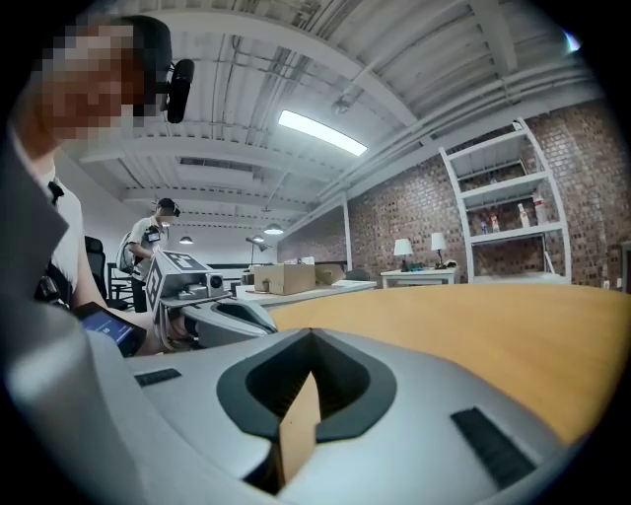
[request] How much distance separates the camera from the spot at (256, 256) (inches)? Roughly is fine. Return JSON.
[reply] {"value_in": 192}
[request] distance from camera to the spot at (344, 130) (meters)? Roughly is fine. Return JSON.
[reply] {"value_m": 1.86}
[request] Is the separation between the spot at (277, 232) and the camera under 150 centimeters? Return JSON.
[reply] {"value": false}
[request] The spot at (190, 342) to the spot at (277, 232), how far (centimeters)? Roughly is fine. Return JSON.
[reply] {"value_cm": 372}
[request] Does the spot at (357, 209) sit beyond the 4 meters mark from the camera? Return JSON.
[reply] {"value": false}
